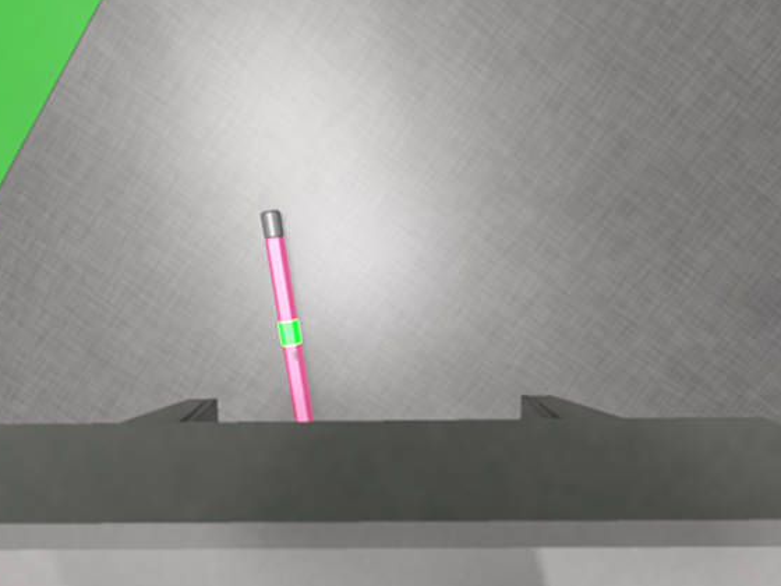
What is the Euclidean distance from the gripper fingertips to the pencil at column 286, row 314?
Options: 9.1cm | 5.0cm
9.1cm
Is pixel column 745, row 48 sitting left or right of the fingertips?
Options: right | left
right
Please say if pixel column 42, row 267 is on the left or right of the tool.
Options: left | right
left
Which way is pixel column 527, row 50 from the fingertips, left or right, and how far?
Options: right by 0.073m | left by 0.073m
right by 0.073m
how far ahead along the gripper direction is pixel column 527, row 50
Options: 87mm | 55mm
87mm
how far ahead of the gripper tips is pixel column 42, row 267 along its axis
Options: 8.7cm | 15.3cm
8.7cm
